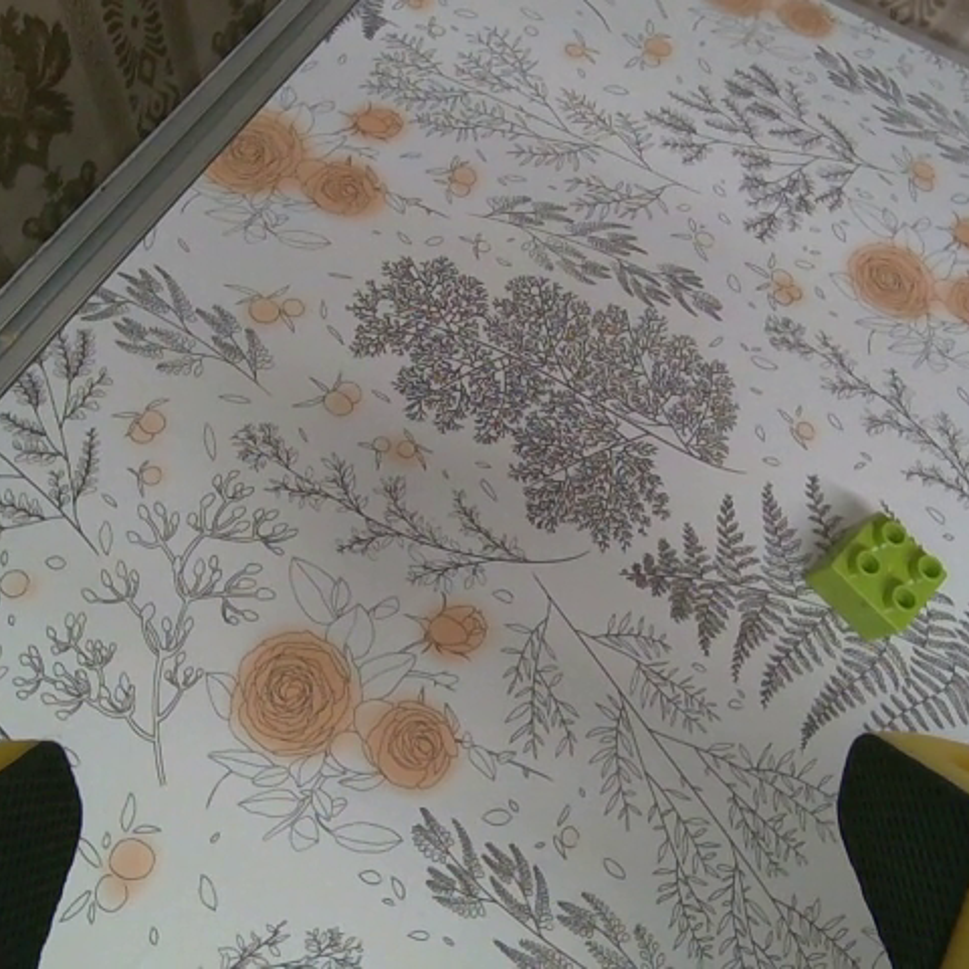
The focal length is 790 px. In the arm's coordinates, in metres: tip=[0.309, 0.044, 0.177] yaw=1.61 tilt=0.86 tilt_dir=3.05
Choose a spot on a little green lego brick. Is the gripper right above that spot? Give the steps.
Little green lego brick: pixel (879, 572)
Going straight down, the gripper lands at: (375, 802)
Offset right in the picture ≈ 0.168 m
Offset up in the picture ≈ 0.070 m
Picture right, in the arm's axes = (cos(yaw), sin(yaw)) = (cos(1.61), sin(1.61)) = (-0.039, 0.999)
Picture up, in the arm's axes = (-sin(yaw), cos(yaw)) = (-0.999, -0.039)
Move = offset right × picture right + offset up × picture up = 0.168 × (-0.039, 0.999) + 0.070 × (-0.999, -0.039) = (-0.076, 0.165) m
New position = tip + move = (0.309, 0.044) + (-0.076, 0.165) = (0.233, 0.209) m
Length of the move = √((-0.076)² + 0.165²) = 0.182 m
Lined up (within 0.02 m)? 0.182 ≥ 0.02, so no
